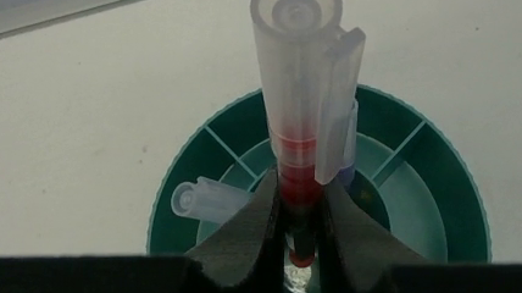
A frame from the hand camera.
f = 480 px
### How deep is the round teal organizer seen at (x=456, y=188) relative to the fingertips, in the gripper's pointing direction? Round it.
Roughly 3 centimetres ahead of the tips.

### Is the round teal organizer seen at (x=456, y=188) leftwards compared to the claw? True or false?
false

